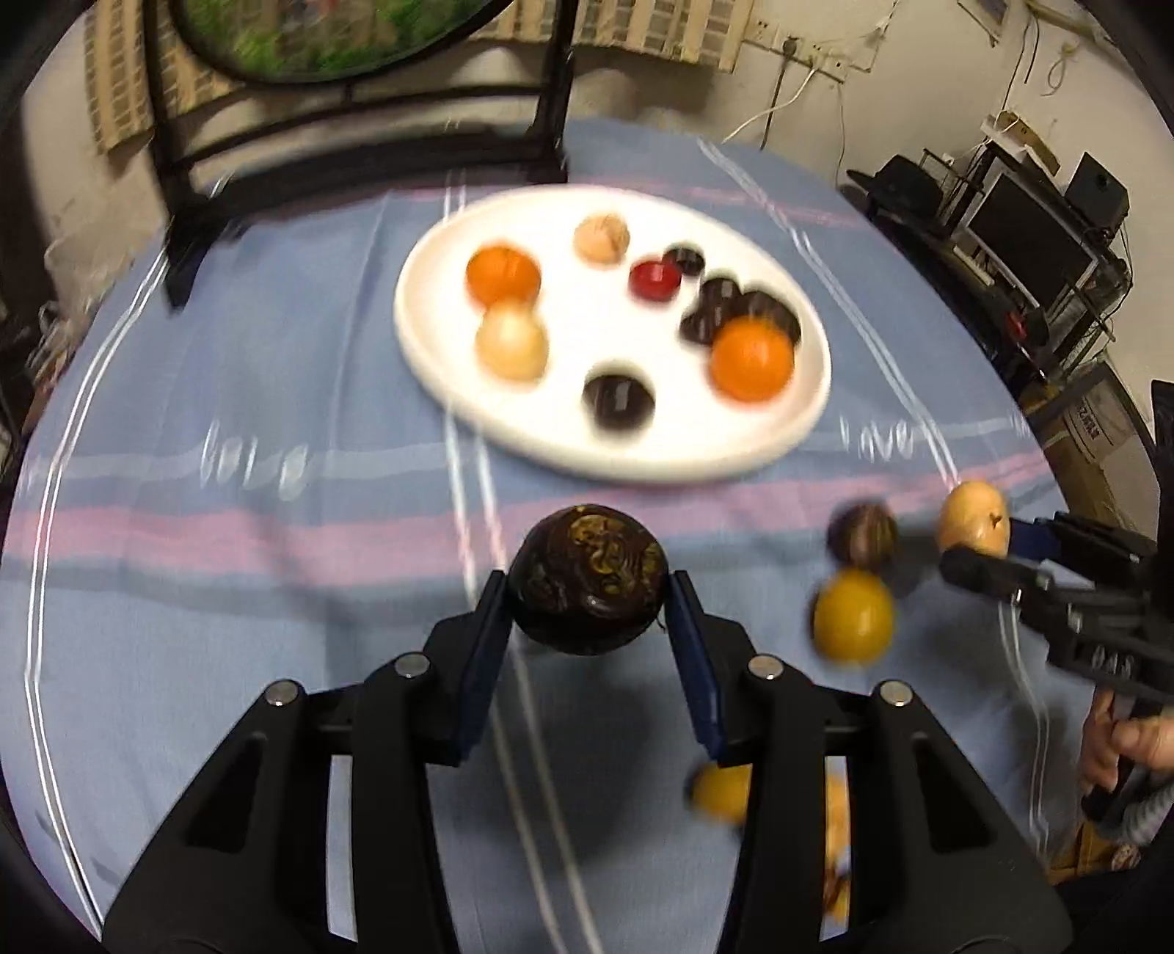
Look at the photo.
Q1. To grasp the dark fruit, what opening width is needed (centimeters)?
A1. approx. 4.0 centimetres

